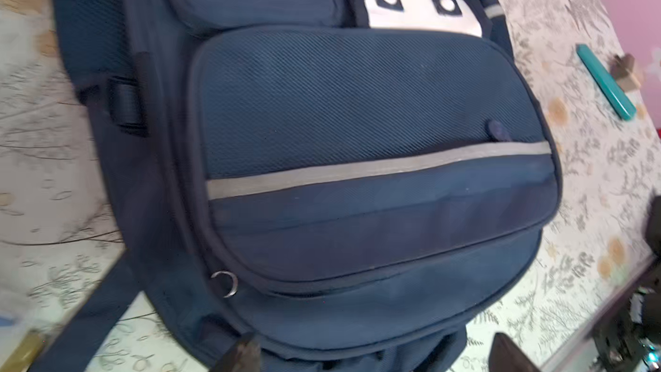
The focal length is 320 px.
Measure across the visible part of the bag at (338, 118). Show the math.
Real size ≈ 29.9 cm
Edge pixels: (105, 180), (518, 72)
Size in pixels = √((518 - 105)² + (180 - 72)²) = 427 px
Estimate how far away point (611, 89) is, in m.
0.513
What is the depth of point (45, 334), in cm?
20.0
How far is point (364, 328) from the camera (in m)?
0.169
